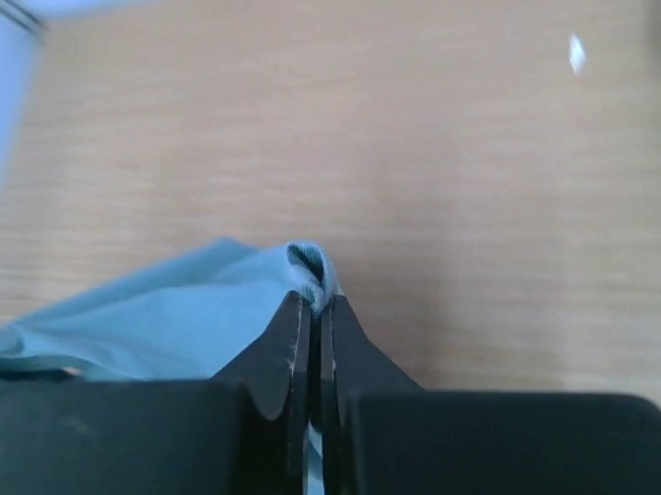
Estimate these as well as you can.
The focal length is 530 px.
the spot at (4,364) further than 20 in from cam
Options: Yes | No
No
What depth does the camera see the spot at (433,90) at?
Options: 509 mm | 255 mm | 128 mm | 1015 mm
509 mm
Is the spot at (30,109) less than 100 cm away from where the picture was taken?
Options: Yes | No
Yes
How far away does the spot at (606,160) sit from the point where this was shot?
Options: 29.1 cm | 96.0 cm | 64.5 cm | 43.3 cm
43.3 cm
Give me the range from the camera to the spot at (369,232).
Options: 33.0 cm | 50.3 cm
50.3 cm
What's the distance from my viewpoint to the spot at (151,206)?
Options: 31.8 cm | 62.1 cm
62.1 cm
